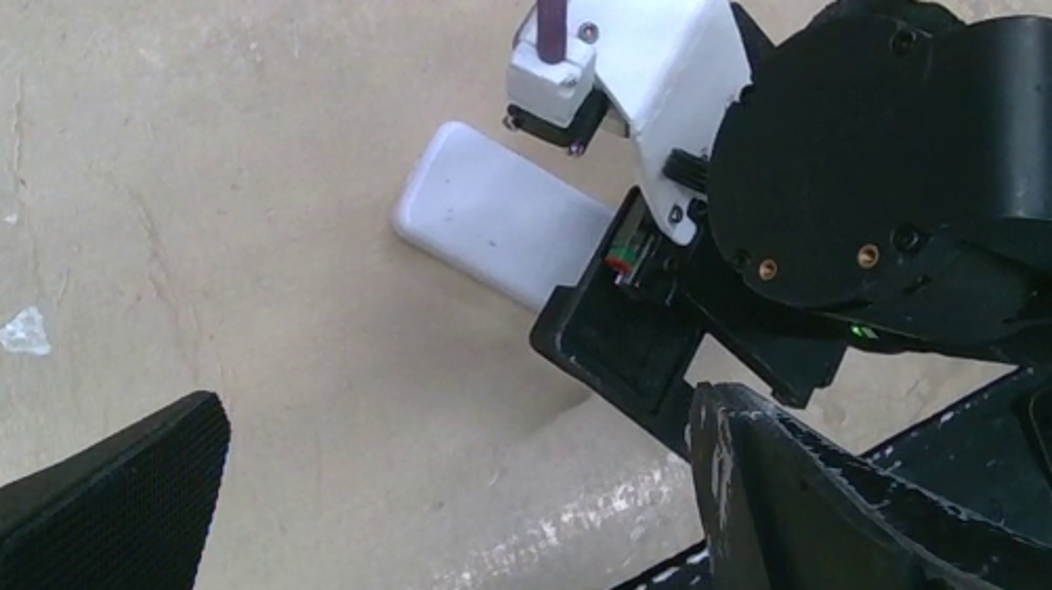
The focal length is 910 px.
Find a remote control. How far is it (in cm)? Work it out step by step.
Location: (494, 217)
Edges: (467, 273), (531, 162)
Size in the image = √((531 - 467)² + (273 - 162)²) = 128 px
Real size ≈ 5.5 cm
Depth = focal length · real size / size in the image = 910 · 5.5 / 128 = 39.1 cm
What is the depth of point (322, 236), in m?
0.362
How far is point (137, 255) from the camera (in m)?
0.335
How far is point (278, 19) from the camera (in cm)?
36.9
